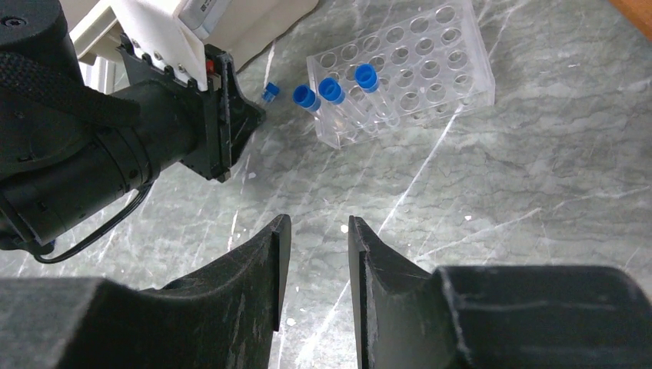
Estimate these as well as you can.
Tell me the distance from the viewpoint to the blue cap at (331, 91).
8.3 inches
sideways offset the blue cap at (331, 91) vs gripper
right: 0.2 inches
